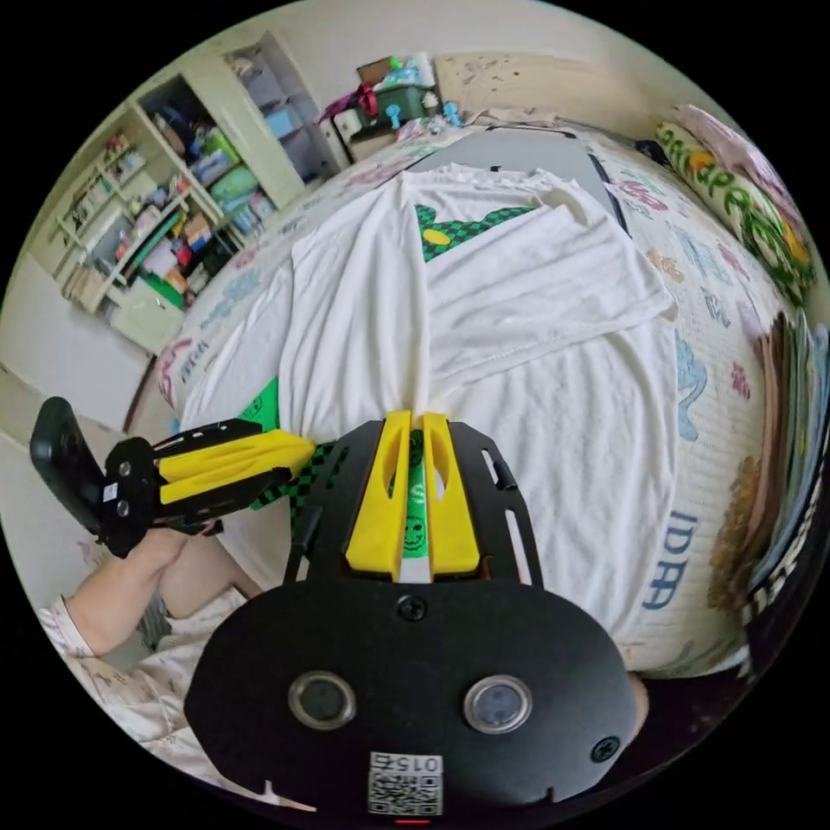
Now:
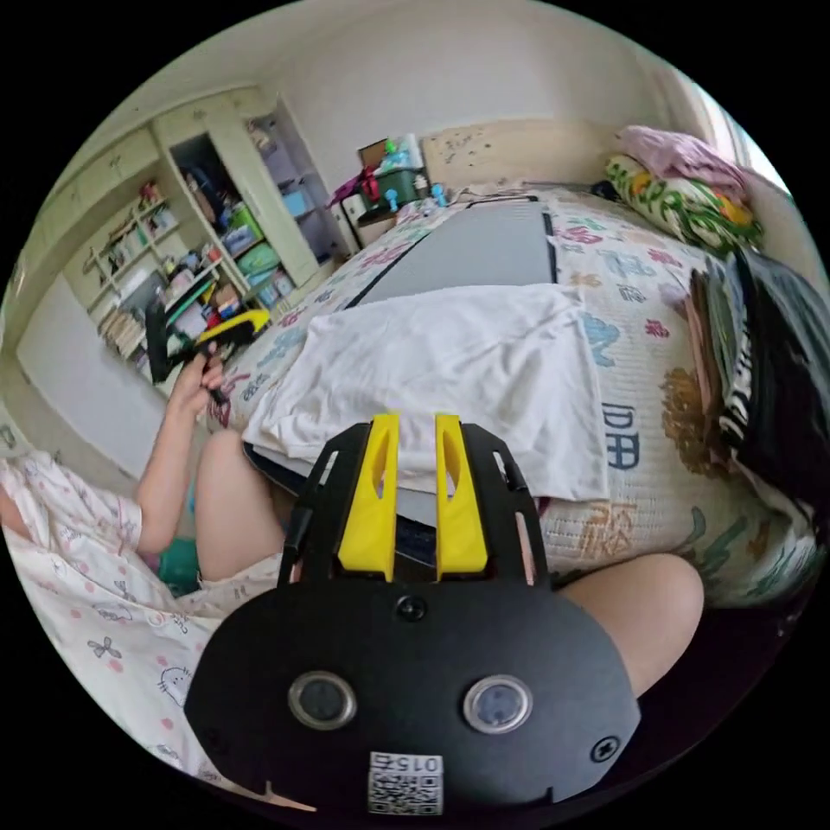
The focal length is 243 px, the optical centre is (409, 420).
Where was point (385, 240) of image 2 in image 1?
[380, 157]
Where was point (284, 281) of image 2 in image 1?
[264, 204]
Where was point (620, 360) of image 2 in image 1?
[704, 430]
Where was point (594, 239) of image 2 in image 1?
[658, 204]
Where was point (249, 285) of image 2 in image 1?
[222, 212]
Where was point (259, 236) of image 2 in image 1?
[235, 159]
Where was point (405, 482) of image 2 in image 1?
hidden
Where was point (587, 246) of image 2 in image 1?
[654, 212]
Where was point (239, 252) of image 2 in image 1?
[212, 179]
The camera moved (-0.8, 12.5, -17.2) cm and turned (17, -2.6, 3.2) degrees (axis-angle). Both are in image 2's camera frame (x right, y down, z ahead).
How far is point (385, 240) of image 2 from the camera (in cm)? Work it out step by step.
In image 1: (380, 157)
Lens distortion: too large to triangulate
Depth: about 116.7 cm
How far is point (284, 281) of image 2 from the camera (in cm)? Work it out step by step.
In image 1: (264, 204)
Lens distortion: too large to triangulate
Depth: about 240.9 cm
